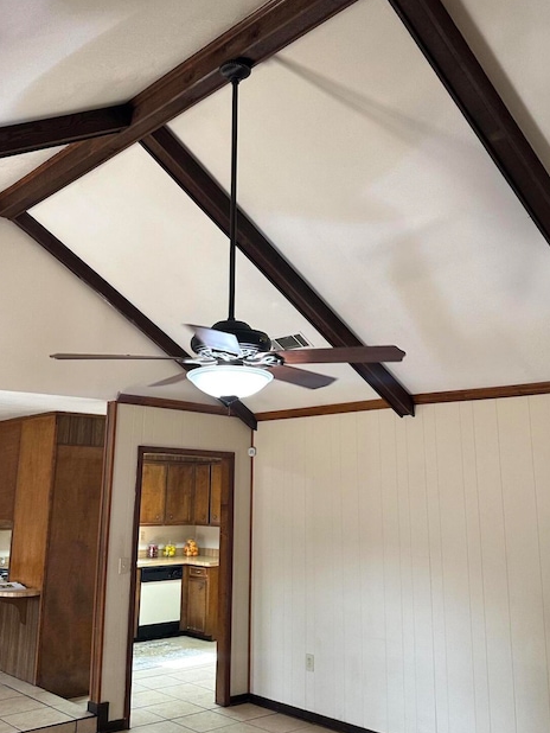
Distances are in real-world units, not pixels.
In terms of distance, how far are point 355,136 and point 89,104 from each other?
4.16 ft

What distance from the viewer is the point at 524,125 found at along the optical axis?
2892 mm

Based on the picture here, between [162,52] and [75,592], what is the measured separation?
4.73 meters

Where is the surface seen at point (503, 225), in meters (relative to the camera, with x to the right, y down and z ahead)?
(1.12, -0.69, 3.37)

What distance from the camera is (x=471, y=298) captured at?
3927mm

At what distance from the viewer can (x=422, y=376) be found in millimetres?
4933

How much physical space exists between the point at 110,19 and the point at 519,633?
4.19 meters

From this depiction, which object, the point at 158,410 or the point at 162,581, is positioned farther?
the point at 162,581

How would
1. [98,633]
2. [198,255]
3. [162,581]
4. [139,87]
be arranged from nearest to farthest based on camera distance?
[139,87]
[198,255]
[98,633]
[162,581]

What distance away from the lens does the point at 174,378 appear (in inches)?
124

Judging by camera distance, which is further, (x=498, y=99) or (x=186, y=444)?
(x=186, y=444)

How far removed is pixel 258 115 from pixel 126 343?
2.57 metres

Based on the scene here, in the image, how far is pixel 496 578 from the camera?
4623 mm

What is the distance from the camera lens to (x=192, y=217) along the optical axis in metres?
4.11

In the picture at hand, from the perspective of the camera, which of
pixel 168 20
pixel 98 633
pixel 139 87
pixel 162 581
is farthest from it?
pixel 162 581

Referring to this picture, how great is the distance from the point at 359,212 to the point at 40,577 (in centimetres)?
424

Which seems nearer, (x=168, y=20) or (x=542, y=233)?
(x=168, y=20)

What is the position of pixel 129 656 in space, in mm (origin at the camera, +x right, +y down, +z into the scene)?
(-1136, 2261, 5380)

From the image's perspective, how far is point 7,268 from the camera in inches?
187

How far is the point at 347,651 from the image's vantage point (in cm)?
542

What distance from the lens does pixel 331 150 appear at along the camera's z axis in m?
3.35

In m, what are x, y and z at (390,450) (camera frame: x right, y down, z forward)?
(0.89, 0.64, 5.35)

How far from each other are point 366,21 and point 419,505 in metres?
3.48
